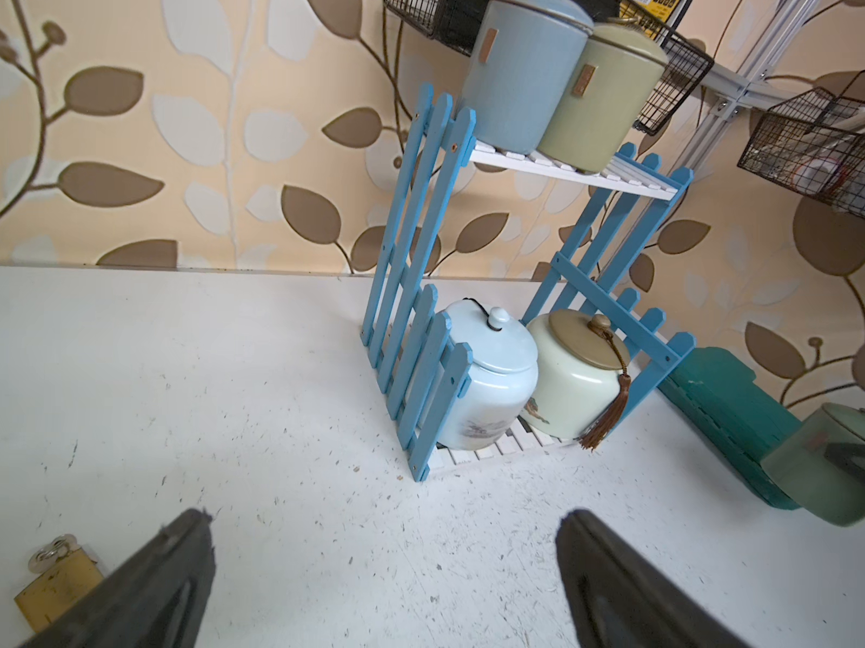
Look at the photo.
1. How far does the brass padlock sit from the gripper fingertips in centimeters?
27.7 cm
